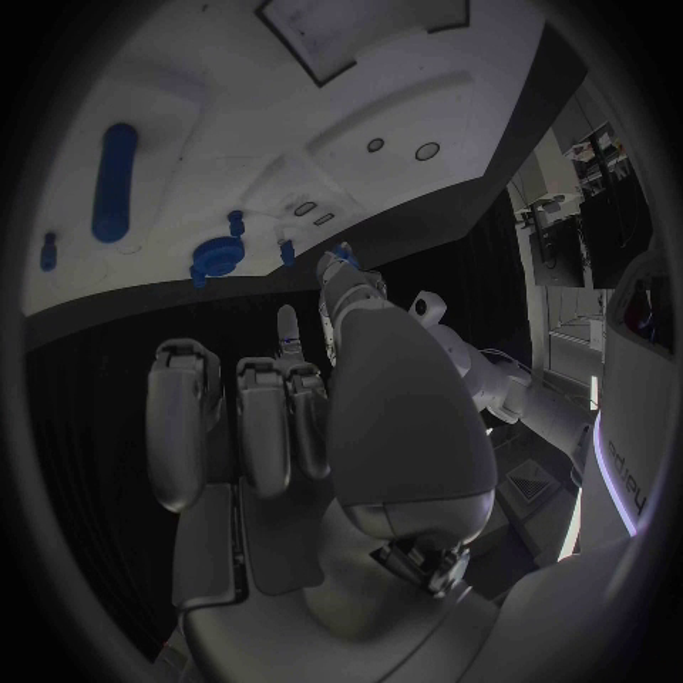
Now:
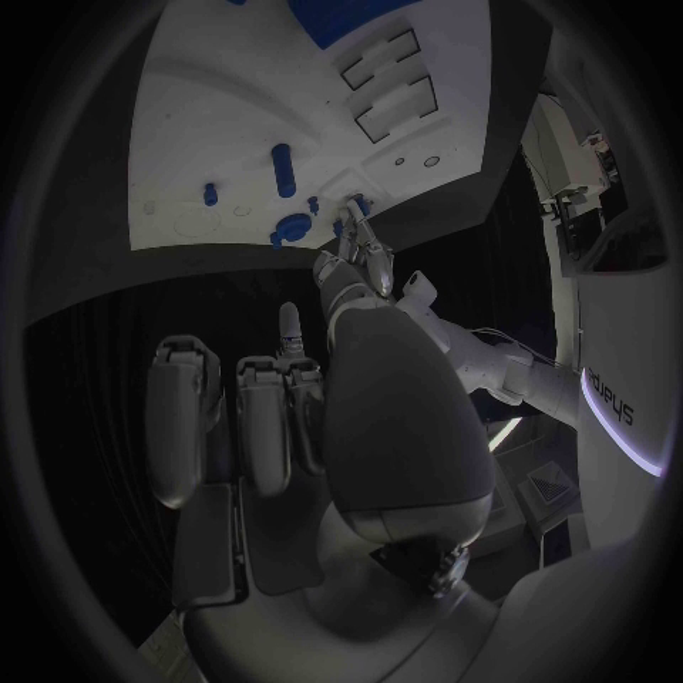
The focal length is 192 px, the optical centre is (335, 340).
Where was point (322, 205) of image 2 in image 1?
[250, 224]
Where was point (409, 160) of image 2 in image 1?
[391, 143]
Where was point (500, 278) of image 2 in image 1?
[473, 289]
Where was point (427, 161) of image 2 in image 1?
[420, 150]
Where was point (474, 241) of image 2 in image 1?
[446, 252]
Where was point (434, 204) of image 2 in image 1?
[416, 216]
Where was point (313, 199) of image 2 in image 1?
[236, 216]
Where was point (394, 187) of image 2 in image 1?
[365, 191]
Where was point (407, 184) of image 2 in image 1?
[385, 187]
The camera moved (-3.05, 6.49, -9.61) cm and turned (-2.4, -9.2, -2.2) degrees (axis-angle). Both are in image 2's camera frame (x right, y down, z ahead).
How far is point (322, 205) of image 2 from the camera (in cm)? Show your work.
In image 1: (250, 224)
Lens distortion: too large to triangulate
Depth by eye ≈ 27.3 cm
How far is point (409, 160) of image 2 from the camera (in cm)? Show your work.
In image 1: (391, 143)
Lens distortion: too large to triangulate
Depth by eye ≈ 19.0 cm
